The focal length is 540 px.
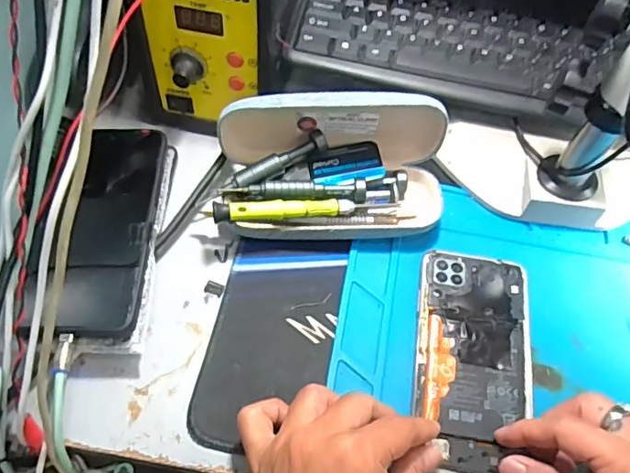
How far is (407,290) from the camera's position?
1.249ft

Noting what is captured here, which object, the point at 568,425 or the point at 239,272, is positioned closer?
the point at 568,425

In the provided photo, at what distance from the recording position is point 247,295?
1.224ft

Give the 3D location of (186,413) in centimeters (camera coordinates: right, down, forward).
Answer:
(-8.0, 11.2, 32.3)

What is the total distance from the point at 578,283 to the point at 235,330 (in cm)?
24.8

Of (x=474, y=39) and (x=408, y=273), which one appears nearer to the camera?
(x=408, y=273)

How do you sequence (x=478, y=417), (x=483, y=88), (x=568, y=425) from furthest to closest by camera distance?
(x=483, y=88) > (x=478, y=417) > (x=568, y=425)

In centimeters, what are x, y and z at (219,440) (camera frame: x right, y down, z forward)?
(-5.8, 12.5, 31.3)

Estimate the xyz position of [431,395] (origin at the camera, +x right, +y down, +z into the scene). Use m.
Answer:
(0.073, 0.101, 0.330)

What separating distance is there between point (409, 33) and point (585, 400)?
0.988 feet

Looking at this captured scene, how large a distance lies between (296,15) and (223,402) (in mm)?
307

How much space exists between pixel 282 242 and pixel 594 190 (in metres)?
0.233

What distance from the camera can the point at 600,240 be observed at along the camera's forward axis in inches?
16.31

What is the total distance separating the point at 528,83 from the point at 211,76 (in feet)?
0.793

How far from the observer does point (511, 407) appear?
328 mm

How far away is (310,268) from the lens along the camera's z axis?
0.389m

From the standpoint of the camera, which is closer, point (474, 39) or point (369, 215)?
point (369, 215)

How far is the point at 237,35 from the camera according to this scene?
382 mm

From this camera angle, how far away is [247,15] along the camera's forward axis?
1.205 feet

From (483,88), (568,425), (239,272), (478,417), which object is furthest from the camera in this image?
(483,88)

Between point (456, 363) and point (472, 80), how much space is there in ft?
0.730

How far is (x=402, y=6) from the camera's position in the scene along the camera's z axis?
0.459 metres

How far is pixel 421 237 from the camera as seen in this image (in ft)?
1.334
